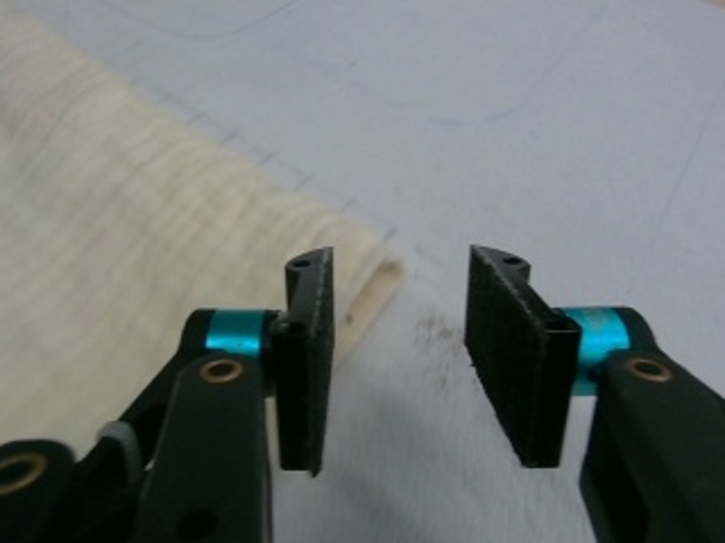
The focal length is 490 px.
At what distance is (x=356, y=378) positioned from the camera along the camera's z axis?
0.457 feet

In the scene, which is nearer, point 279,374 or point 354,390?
point 279,374

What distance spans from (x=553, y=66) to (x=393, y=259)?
14.7cm

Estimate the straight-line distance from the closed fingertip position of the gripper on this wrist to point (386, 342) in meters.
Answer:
0.037

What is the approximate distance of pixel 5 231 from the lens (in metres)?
0.161

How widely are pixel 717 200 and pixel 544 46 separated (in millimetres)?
113

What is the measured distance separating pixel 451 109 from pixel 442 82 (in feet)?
0.066

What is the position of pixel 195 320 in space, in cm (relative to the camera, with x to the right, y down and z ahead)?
(-2.8, 0.8, 8.2)

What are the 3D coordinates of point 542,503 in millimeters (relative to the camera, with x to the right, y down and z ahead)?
(45, 58, 123)

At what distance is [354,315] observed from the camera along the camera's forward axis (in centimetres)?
15.1

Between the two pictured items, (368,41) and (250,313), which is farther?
(368,41)

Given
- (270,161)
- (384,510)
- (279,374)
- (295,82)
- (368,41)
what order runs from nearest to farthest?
(279,374) < (384,510) < (270,161) < (295,82) < (368,41)

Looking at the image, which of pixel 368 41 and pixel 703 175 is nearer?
pixel 703 175

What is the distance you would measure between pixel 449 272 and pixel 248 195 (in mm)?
76

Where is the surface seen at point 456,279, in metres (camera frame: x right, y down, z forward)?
(0.031, 0.003, 0.162)

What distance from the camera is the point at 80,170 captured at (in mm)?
179

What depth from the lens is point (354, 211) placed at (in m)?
0.176

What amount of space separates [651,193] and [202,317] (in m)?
0.181

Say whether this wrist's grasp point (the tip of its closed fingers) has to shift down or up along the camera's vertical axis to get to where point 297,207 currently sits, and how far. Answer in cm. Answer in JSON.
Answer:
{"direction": "up", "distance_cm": 2.9}

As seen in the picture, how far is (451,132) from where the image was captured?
0.674 feet

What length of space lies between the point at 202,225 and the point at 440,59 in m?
0.143

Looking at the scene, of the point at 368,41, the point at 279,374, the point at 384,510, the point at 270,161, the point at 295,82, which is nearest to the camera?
the point at 279,374

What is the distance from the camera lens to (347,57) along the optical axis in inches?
9.19

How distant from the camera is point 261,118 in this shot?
203mm

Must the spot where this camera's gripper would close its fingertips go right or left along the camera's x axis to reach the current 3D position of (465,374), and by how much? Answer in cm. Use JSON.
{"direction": "right", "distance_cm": 2.3}

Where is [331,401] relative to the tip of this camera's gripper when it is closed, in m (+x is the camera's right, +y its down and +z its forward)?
(-0.015, 0.029, 0.023)

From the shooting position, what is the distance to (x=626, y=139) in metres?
0.210
